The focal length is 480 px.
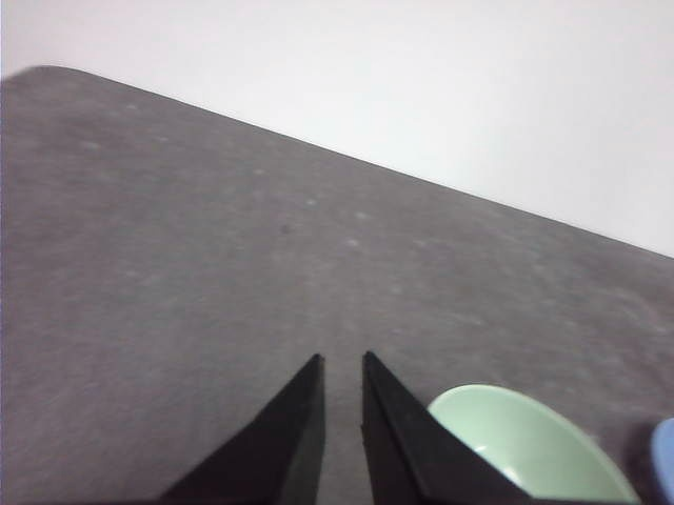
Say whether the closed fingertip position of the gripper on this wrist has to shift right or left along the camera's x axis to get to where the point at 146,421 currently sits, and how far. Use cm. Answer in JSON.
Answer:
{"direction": "left", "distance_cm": 11.2}

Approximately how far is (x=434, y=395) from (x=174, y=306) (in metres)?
0.207

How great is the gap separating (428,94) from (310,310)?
0.449 metres

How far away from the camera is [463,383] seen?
39.2cm

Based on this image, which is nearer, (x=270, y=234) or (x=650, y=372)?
(x=270, y=234)

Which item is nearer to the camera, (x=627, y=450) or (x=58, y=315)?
(x=58, y=315)

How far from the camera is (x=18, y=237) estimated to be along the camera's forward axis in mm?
353

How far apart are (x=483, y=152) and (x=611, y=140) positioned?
0.682ft

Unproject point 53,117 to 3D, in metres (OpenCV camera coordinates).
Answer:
(-0.318, -0.148, 0.523)

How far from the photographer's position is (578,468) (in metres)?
0.301

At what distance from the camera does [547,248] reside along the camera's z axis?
0.720m

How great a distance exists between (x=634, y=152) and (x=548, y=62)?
0.757 feet

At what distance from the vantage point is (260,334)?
0.357m

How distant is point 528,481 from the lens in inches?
12.23

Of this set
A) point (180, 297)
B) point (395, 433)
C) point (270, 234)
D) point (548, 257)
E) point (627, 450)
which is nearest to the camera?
point (395, 433)

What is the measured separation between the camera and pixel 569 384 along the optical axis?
444mm

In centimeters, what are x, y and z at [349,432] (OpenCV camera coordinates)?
(0.3, 11.7, 31.2)

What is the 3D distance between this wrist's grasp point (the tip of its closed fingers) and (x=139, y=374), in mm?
216

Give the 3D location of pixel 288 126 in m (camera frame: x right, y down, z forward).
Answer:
(-0.085, -0.190, 0.719)

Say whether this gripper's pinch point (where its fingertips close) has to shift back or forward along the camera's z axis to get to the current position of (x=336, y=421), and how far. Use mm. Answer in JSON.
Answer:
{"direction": "forward", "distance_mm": 192}

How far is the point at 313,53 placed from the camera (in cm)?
66.6

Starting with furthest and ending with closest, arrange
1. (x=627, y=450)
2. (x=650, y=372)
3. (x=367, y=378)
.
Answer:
(x=650, y=372), (x=627, y=450), (x=367, y=378)

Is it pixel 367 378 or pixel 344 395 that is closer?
pixel 367 378

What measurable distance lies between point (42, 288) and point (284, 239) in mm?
217

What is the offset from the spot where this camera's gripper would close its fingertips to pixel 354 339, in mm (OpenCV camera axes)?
(7, 41, 267)

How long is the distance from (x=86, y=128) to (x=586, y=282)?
2.152ft

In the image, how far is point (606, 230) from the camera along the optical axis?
872mm
